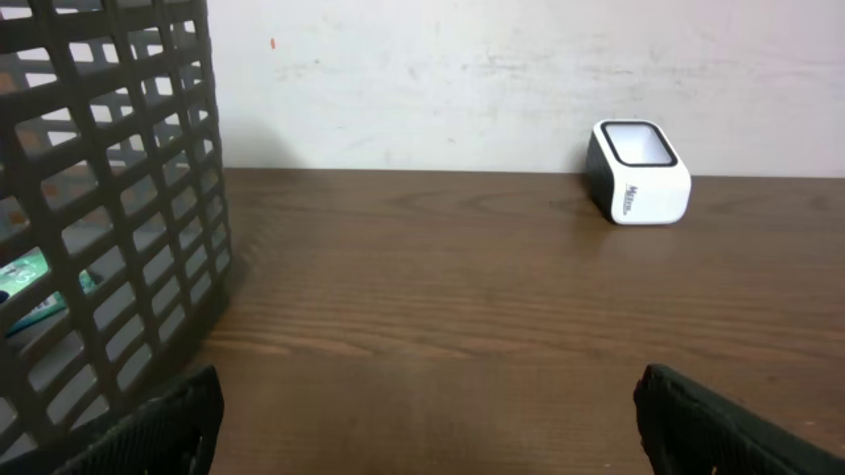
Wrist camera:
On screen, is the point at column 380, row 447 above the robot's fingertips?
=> No.
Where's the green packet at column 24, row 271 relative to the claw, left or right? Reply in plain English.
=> To line up with the green packet at column 24, row 271, the gripper must shift left.
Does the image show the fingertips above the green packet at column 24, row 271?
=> No.
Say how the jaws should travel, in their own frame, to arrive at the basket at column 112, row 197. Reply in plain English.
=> For the tool tip to get to the basket at column 112, row 197, move it 14.6 centimeters to the left, 0.2 centimeters up and 11.7 centimeters forward.
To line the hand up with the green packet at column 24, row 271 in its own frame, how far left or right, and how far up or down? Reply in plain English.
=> The in-plane displacement from the gripper axis to the green packet at column 24, row 271 amounts to 27.9 centimeters to the left and 7.9 centimeters down.
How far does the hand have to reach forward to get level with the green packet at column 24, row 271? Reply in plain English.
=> In the pointing direction, the distance still to close between the jaws and the green packet at column 24, row 271 is 18.4 centimeters.
